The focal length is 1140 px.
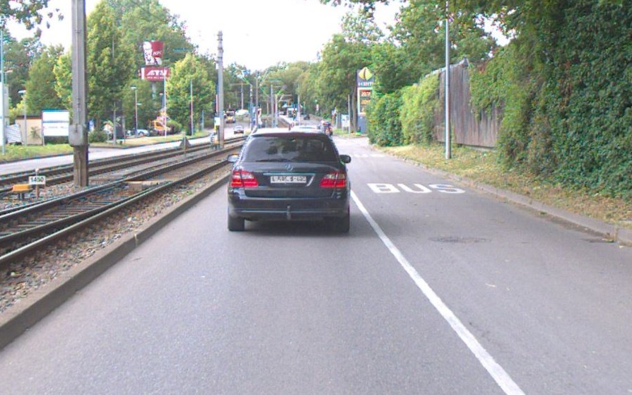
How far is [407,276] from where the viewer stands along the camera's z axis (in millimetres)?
12077

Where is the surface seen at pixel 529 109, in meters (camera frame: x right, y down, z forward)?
(5.42, -2.14, 28.89)

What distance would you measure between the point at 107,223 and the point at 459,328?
973 centimetres

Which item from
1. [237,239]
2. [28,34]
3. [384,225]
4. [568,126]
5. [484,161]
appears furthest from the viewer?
[28,34]

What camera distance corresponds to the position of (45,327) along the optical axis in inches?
346

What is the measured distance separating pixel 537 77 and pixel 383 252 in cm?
1553

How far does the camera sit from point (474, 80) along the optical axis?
136ft

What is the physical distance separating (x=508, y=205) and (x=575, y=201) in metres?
2.45

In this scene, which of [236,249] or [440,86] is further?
[440,86]

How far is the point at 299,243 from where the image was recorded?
15283 millimetres

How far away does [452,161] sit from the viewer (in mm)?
40421

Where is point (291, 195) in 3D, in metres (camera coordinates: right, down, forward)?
(-0.33, -0.03, 15.44)

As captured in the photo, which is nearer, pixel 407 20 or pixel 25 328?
pixel 25 328

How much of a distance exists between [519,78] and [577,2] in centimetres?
879

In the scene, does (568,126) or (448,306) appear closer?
(448,306)

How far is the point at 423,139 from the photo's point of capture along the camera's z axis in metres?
55.1

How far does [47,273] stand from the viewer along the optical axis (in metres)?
11.6

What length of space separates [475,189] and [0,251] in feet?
53.5

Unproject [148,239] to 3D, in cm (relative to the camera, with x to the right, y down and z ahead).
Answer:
(-222, 52, 1509)

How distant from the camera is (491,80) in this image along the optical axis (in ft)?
122

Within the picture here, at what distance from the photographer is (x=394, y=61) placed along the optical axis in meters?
70.2

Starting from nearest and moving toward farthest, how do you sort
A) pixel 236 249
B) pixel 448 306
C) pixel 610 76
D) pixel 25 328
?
pixel 25 328 < pixel 448 306 < pixel 236 249 < pixel 610 76

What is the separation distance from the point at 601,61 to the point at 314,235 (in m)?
7.61
